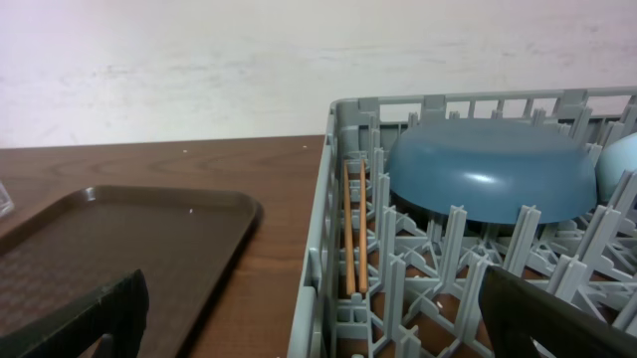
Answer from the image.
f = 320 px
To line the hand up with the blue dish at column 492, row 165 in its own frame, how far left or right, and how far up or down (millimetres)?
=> The sideways and vertical offset from the gripper's axis to the blue dish at column 492, row 165 is 146 millimetres to the right and 31 millimetres down.
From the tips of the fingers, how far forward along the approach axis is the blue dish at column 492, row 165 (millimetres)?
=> Around 177 millimetres forward.
